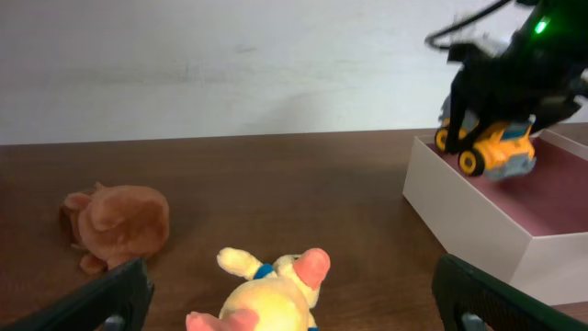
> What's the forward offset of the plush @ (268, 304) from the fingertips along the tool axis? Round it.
0.07 m
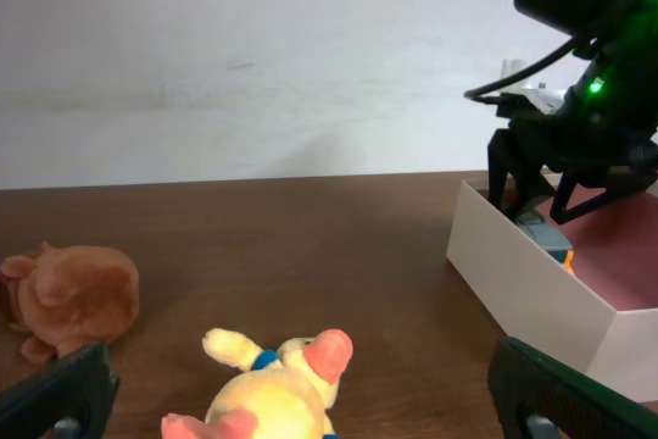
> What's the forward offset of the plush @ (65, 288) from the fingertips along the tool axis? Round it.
0.16 m
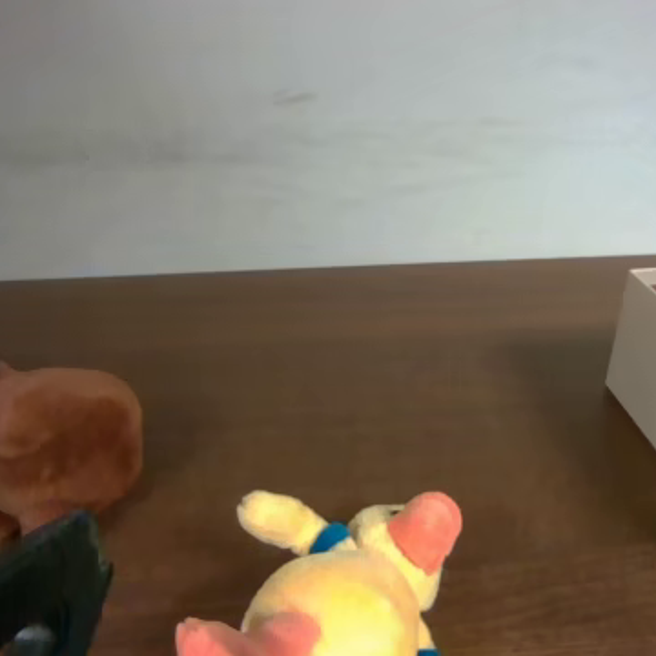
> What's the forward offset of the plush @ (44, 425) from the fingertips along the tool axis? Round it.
0.17 m
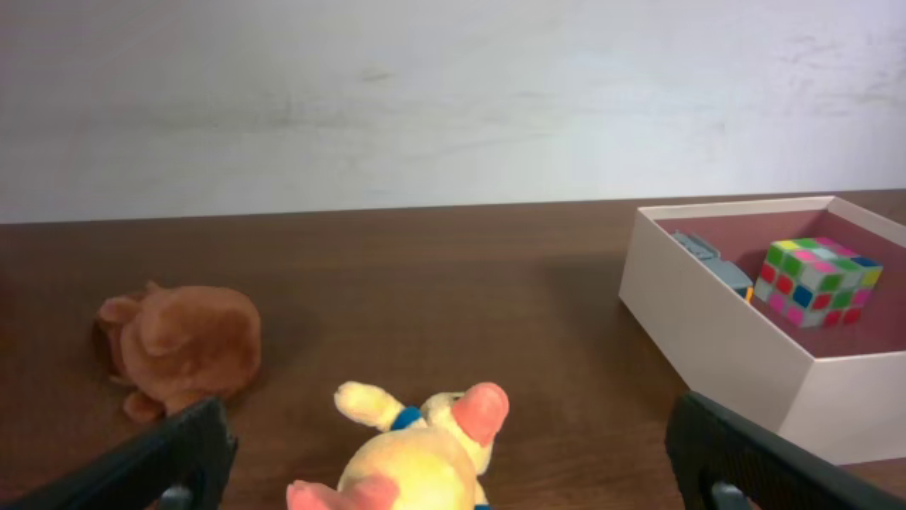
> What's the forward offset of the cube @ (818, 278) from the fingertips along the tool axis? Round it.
0.25 m
